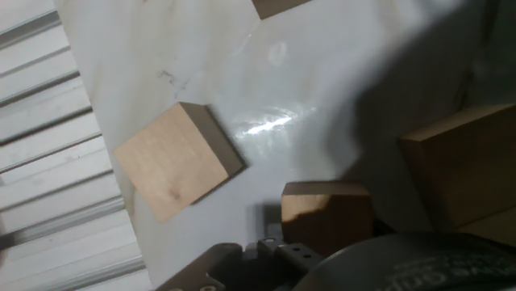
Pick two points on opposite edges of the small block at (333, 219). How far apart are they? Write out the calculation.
Real size ≈ 4.6 cm
Edges: (281, 219), (374, 219)
Apparent size = 374 - 281 = 93 px
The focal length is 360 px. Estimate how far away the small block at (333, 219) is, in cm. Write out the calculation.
Distance = focal length * real size / apparent size = 360 * 4.6 / 93 = 17.8 cm
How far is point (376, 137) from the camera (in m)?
0.24
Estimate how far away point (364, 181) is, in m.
0.24
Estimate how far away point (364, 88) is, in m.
0.24
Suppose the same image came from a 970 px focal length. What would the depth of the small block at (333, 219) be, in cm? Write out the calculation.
Distance = focal length * real size / apparent size = 970 * 4.6 / 93 = 48.0 cm
